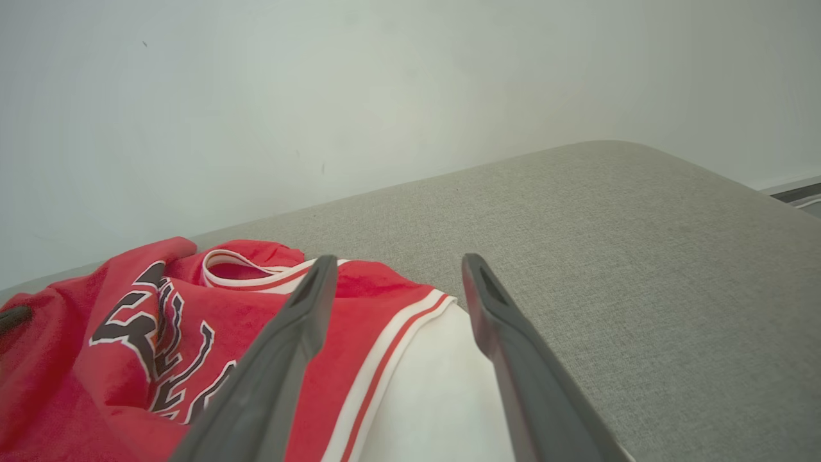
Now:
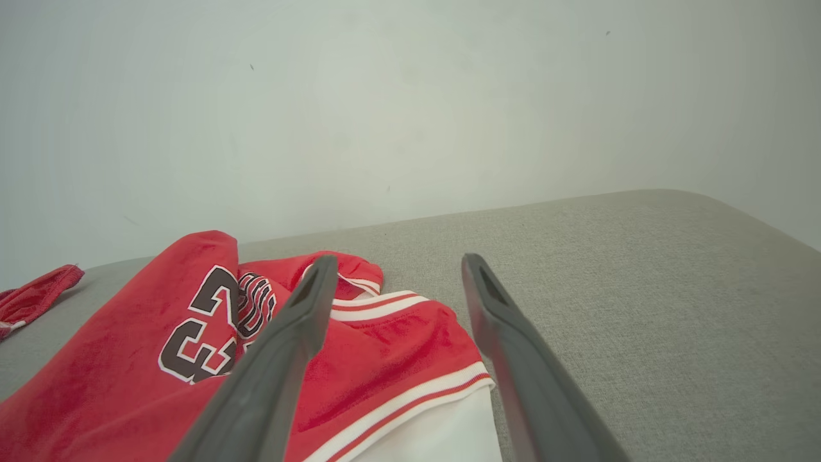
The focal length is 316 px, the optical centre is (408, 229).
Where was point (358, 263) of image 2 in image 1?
[274, 249]
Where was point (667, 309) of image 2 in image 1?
[599, 257]
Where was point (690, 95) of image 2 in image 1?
[615, 44]
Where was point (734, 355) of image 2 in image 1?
[668, 296]
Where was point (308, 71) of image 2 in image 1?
[210, 42]
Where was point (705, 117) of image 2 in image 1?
[631, 66]
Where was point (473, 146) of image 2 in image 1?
[406, 114]
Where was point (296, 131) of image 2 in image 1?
[207, 113]
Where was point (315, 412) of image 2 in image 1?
hidden
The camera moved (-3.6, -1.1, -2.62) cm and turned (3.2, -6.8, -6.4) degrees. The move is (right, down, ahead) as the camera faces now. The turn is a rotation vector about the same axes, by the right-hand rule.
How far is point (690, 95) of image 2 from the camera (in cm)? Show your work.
In image 1: (615, 44)
Lens distortion: too large to triangulate
Depth by eye ≈ 48.6 cm
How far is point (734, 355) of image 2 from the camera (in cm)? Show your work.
In image 1: (668, 296)
Lens distortion: too large to triangulate
Depth by eye ≈ 18.9 cm
